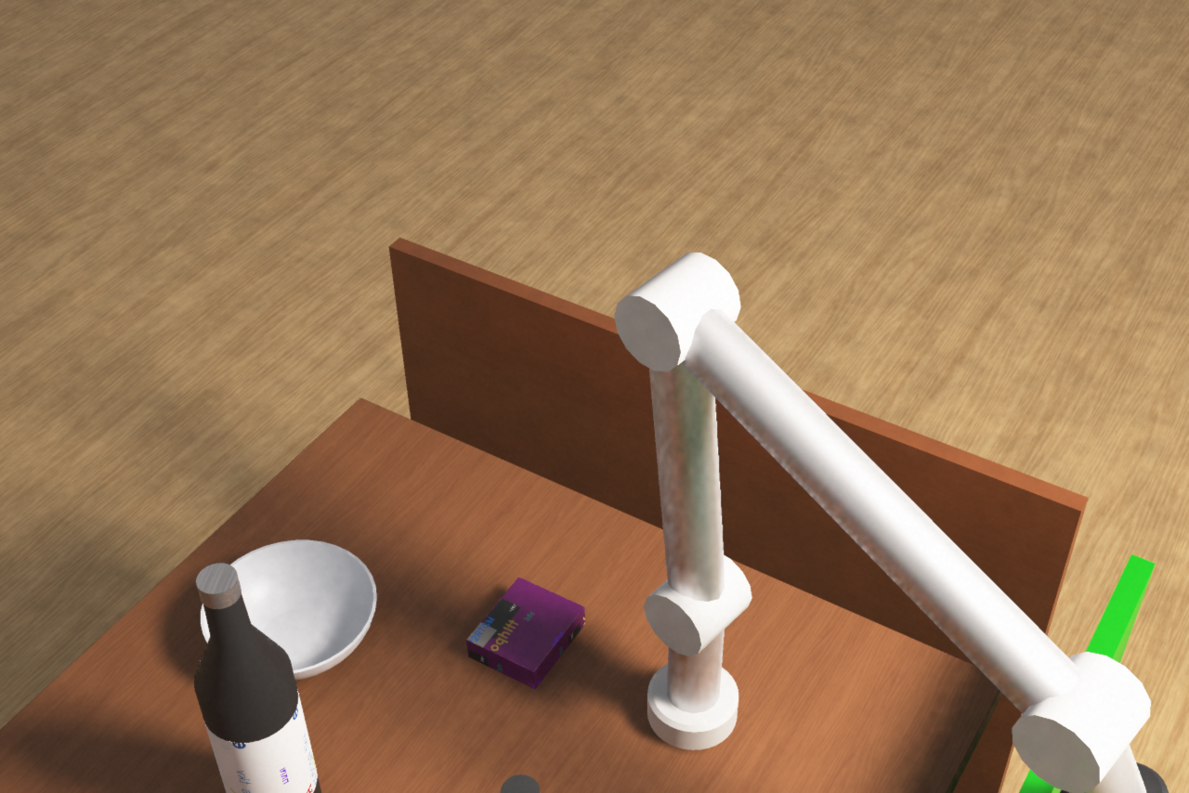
- What is the distance between the camera and the box @ <526, 632>? Tell me briefly.
- It's 1.41 m away.
- how far the box @ <526, 632> from the bottle @ <249, 697>
Tell me briefly.
- My estimate is 0.33 m.
- By what amount is the bowl @ <307, 601> deeper than the point at <712, 648>? Tell me briefly.
- 0.20 m more distance.
- How far away does the point at <582, 610> sit from the point where this was shot? Tell me briefly.
- The camera is 1.43 m from the point at <582, 610>.
- What is the depth value of the bottle @ <249, 697>? Tell me briefly.
- Estimated at 1.15 m.
- How much more distant from the viewpoint is the point at <822, 386> than the point at <325, 502>? Tell me briefly.
- About 1.06 m.
- How far away does the point at <957, 225> sit from the point where this was shot? Tell me briefly.
- About 2.99 m from the camera.
